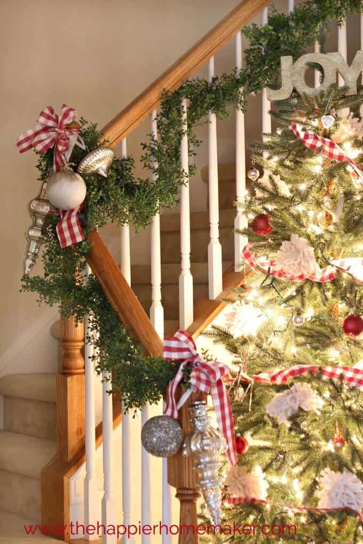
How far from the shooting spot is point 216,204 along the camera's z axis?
2391 millimetres

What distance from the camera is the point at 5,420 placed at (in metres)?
2.91

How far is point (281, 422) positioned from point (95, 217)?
0.79m

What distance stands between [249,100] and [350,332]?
242 centimetres

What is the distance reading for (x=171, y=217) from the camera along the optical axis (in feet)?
11.0

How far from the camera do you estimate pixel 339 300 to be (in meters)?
1.89

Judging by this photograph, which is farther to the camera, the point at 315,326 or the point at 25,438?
the point at 25,438

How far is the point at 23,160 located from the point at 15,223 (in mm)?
301

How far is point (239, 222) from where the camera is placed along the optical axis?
93.3 inches

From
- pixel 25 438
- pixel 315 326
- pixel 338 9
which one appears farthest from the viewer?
pixel 25 438

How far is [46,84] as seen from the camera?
3301 mm

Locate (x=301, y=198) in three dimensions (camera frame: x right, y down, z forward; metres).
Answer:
(0.35, -0.21, 1.94)

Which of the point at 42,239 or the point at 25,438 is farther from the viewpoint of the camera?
the point at 25,438

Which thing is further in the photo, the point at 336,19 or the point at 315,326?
the point at 336,19

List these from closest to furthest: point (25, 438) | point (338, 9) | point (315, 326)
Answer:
point (315, 326) < point (338, 9) < point (25, 438)

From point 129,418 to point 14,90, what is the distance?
5.91ft

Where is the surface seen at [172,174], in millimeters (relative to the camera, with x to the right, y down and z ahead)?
(-29, -318, 2197)

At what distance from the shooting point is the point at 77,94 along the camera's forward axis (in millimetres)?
3396

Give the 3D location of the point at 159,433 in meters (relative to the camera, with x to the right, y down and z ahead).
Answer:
(-0.05, 0.37, 1.54)

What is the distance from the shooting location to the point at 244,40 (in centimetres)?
383

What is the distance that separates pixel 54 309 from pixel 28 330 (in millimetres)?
158

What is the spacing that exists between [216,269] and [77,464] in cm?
84

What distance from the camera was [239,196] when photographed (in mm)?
2338
